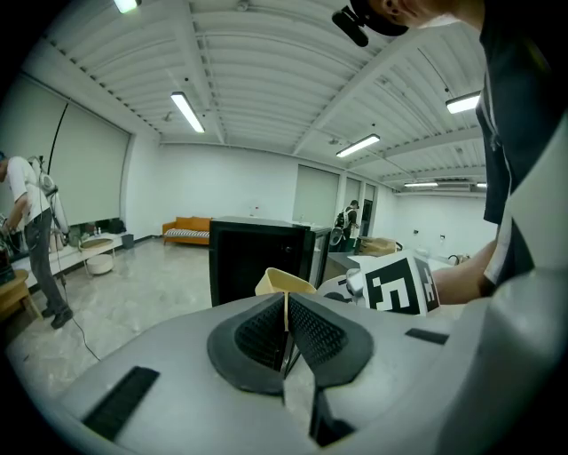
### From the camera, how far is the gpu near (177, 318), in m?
I can't find the gpu in this picture.

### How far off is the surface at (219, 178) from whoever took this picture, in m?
The depth is 3.38 metres.

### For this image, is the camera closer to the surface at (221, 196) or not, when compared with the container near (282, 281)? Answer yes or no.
No.

